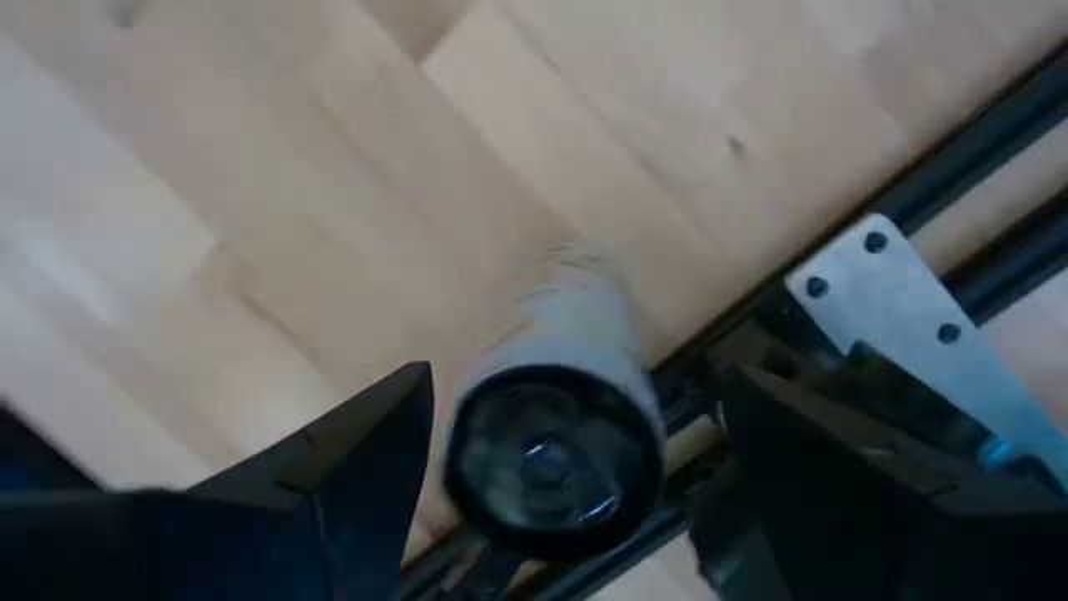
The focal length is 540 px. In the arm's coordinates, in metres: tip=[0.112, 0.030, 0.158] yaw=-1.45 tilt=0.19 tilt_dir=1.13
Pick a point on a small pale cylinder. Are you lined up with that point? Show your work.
Small pale cylinder: pixel (548, 416)
Where the gripper would land: (606, 253)
Gap right in the picture ~ -0.010 m
Gap up in the picture ~ -0.013 m
Picture right, in the arm's axes = (cos(yaw), sin(yaw)) = (cos(-1.45), sin(-1.45)) = (0.121, -0.993)
Picture up, in the arm's axes = (-sin(yaw), cos(yaw)) = (0.993, 0.121)
Move = gap right * picture right + gap up * picture up = -0.010 * (0.121, -0.993) + (-0.013) * (0.993, 0.121) = (-0.014, 0.008) m
Target = tip + move = (0.112, 0.030) + (-0.014, 0.008) = (0.098, 0.038) m
Length of the move = sqrt((-0.014)**2 + 0.008**2) = 0.016 m
Lined up (within 0.02 m)? 0.016 < 0.02, so yes
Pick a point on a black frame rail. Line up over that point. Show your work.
Black frame rail: pixel (935, 167)
Where the gripper would land: (606, 253)
Gap right in the picture ~ 0.139 m
Gap up in the picture ~ 0.043 m
Picture right, in the arm's axes = (cos(yaw), sin(yaw)) = (cos(-1.45), sin(-1.45)) = (0.121, -0.993)
Picture up, in the arm's axes = (-sin(yaw), cos(yaw)) = (0.993, 0.121)
Move = gap right * picture right + gap up * picture up = 0.139 * (0.121, -0.993) + 0.043 * (0.993, 0.121) = (0.060, -0.133) m
Target = tip + move = (0.112, 0.030) + (0.060, -0.133) = (0.172, -0.103) m
Length of the move = sqrt(0.060**2 + (-0.133)**2) = 0.146 m
Lined up before moving (within 0.02 m)? 0.146 >= 0.02, so no
